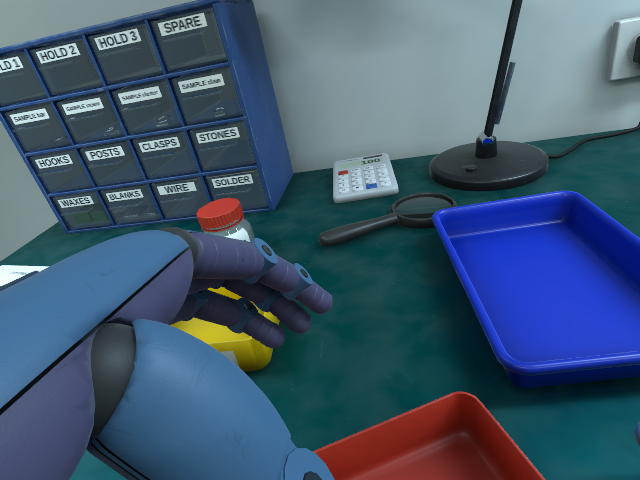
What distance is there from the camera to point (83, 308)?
0.259 feet

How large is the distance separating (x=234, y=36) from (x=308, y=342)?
423 millimetres

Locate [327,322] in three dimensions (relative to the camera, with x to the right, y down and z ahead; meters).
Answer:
(0.007, 0.080, 0.388)

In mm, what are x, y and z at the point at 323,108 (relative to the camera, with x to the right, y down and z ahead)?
(6, -243, 738)

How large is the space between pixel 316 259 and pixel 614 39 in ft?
1.883

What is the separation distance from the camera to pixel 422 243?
0.476 m

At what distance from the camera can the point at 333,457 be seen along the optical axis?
0.786 ft

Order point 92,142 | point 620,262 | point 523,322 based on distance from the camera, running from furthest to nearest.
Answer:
point 92,142 → point 620,262 → point 523,322

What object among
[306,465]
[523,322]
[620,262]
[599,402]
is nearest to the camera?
[306,465]

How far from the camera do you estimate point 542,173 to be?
564 mm

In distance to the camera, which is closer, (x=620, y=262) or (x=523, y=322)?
(x=523, y=322)

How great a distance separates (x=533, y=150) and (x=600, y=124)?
189 mm

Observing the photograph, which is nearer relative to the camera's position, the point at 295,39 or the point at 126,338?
the point at 126,338

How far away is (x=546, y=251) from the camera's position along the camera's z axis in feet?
1.363

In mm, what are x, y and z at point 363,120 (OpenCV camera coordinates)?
(80, -221, 739)

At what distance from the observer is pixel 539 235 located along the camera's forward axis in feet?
1.451

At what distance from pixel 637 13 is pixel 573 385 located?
62.2 cm

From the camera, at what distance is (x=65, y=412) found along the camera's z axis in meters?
0.065

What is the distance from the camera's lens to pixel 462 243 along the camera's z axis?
1.500 feet

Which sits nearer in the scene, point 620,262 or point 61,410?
point 61,410

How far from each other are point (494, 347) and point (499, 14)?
0.572 metres

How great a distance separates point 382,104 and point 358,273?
0.397 metres

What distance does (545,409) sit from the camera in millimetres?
271
